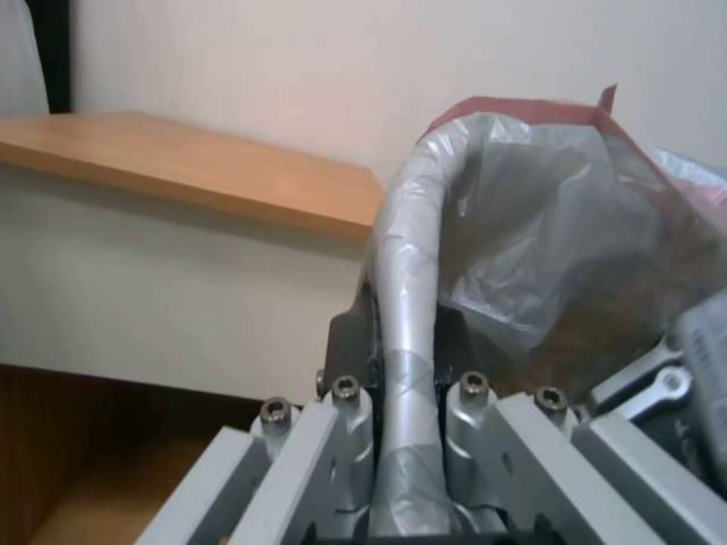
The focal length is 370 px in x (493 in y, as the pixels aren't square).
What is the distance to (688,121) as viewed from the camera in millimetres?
724

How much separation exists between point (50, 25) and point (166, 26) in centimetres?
15.6

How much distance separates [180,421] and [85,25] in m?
0.506

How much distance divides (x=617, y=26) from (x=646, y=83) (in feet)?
0.353

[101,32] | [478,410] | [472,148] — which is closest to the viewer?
[478,410]

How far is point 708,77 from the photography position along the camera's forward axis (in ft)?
2.305

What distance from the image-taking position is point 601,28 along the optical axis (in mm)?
656

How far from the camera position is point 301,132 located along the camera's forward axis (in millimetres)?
650

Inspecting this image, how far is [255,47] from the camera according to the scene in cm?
60.6

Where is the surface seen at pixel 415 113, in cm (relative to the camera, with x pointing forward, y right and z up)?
(66.5, 9.4, 22.3)

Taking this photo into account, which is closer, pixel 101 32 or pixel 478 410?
pixel 478 410

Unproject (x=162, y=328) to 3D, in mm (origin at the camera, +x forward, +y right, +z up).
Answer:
(348, -190, -35)

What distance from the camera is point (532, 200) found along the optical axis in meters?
0.166

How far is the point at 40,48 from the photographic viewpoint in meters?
0.539

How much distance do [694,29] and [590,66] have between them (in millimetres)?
194

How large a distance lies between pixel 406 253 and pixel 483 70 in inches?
24.88

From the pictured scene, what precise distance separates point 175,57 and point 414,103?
0.403m

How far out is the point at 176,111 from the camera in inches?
24.13

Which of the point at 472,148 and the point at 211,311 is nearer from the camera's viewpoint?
the point at 472,148

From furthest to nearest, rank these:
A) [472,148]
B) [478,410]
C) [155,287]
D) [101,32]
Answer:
[101,32] → [155,287] → [472,148] → [478,410]

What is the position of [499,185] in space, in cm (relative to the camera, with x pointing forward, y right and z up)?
(16.0, 5.9, 3.0)

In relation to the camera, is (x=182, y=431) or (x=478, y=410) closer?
(x=478, y=410)

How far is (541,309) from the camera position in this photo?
0.176 m
